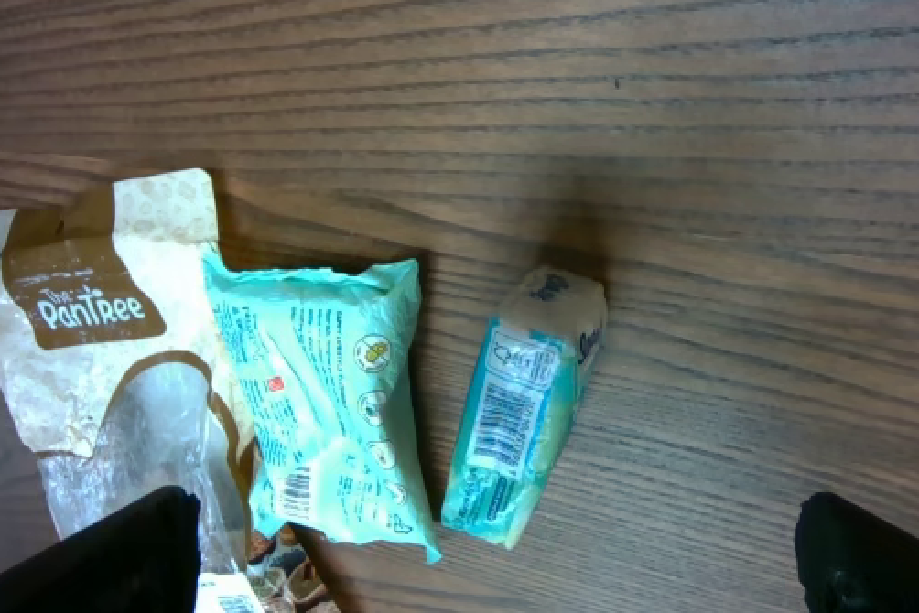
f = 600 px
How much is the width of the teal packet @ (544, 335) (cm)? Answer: 3.0 cm
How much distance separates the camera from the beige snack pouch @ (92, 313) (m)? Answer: 0.249 m
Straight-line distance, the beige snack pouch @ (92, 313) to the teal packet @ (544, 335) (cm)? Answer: 21.1 cm
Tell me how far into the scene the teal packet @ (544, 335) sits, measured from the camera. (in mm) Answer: 149 mm
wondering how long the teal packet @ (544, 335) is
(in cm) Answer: 8.3 cm
